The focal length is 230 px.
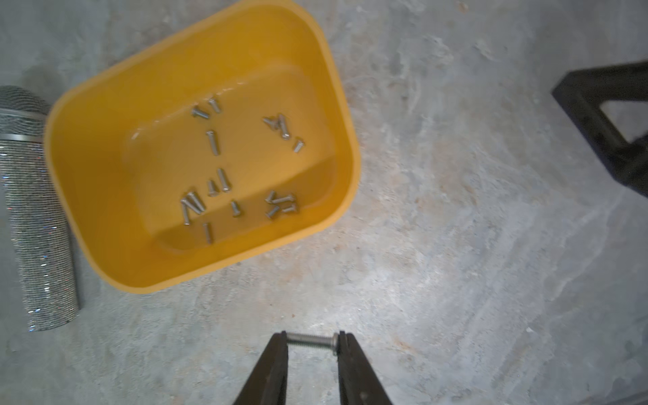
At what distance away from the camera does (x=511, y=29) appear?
202 mm

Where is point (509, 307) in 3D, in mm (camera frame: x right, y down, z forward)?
(198, 94, 232)

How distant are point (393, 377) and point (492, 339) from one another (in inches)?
4.37

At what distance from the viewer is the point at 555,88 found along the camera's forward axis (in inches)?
8.08

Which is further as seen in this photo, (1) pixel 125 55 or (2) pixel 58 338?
(2) pixel 58 338

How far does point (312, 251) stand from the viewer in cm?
24.1

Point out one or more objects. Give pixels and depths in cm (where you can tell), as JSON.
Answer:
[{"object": "silver cap", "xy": [34, 210]}, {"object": "yellow storage box", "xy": [345, 105]}, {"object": "desktop", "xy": [456, 245], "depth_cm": 22.8}]

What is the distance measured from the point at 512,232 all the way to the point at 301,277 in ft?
0.709

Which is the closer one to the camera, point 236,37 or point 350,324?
point 236,37

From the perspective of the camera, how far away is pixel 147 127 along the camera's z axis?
9.09 inches

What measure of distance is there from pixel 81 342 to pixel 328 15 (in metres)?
0.444

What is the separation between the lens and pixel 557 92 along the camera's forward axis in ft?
0.672

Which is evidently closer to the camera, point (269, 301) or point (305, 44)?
point (305, 44)

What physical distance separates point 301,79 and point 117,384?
400 millimetres

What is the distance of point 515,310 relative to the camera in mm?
232

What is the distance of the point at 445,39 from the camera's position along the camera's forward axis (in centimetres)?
20.7

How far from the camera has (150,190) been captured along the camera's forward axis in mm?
241

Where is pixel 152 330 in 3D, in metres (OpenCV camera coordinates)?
(-0.194, 0.133, 0.267)
